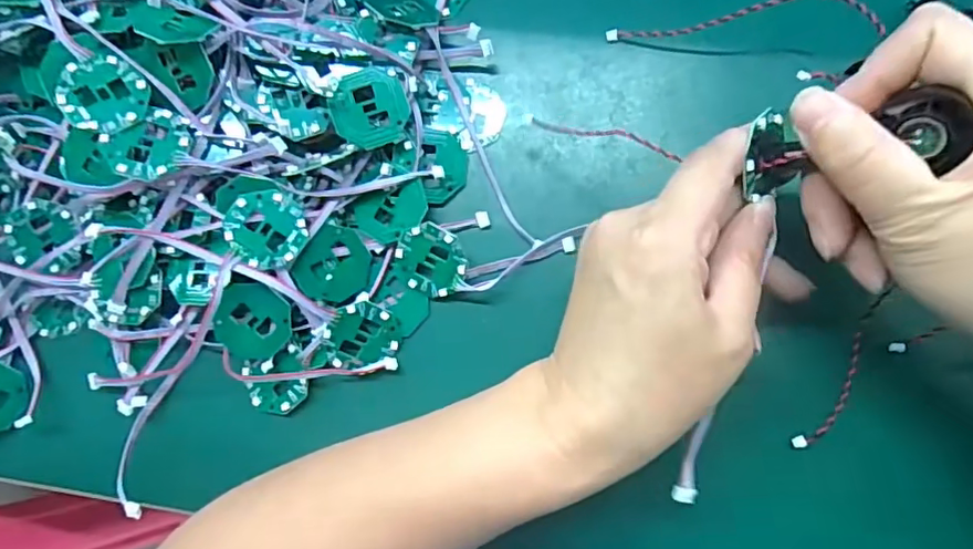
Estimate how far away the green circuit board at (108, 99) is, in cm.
26.6
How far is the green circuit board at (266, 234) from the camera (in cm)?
27.7
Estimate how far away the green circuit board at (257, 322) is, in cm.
28.2
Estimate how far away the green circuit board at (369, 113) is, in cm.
28.0
